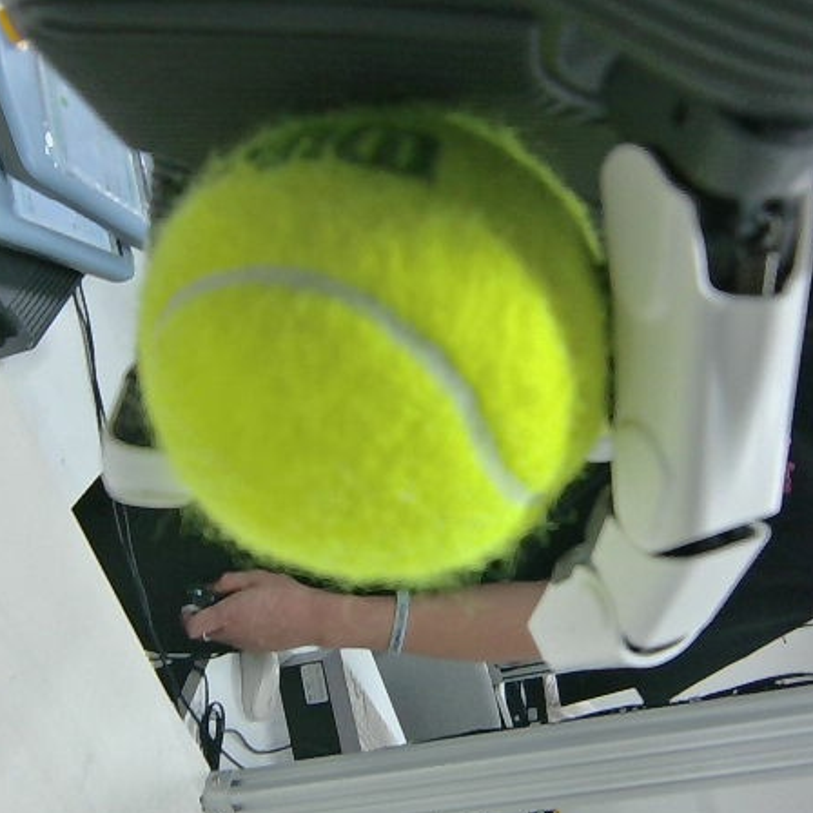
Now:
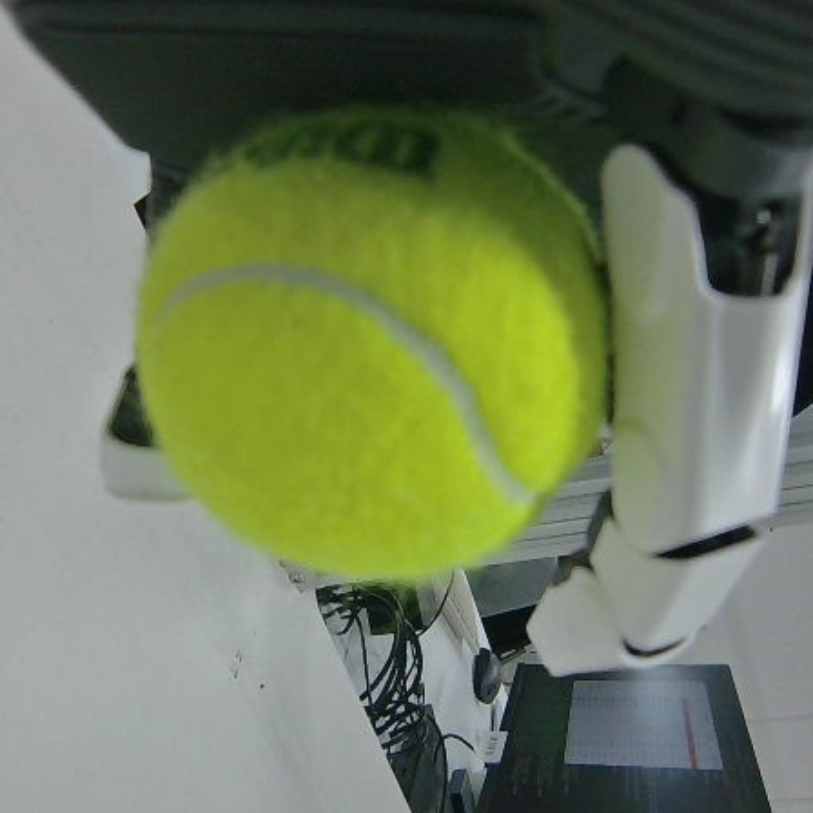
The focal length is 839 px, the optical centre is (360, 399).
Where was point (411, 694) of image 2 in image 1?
out of view
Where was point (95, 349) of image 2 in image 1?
[49, 690]
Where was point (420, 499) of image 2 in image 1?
moved
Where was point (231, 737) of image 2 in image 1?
out of view
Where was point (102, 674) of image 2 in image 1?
out of view
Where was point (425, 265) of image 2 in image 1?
moved
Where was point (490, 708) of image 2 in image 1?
out of view
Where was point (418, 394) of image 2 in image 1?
moved
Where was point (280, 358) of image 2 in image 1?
moved
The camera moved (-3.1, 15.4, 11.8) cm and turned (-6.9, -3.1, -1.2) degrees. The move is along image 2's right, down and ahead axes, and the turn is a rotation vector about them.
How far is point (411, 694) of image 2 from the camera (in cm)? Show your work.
In image 1: out of view, so can't triangulate
Depth by eye ≈ 93.5 cm
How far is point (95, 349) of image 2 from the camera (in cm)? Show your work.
In image 1: (49, 690)
Lens distortion: small
Without the rotation = (49, 690) rotated by (6.9, 3.1, 1.2) degrees = (104, 571)
Disparity in y = 571 − 349 = 222 px
Pixels from centre = 571 − 399 = 172 px
Depth = (focal length × move down − pixels from centre × move ahead) / disparity = (839 × 15.4 − 172 × 11.8) / 222 = (12920.6 − 2029.6) / 222 = 10891 / 222 = 49.1 cm
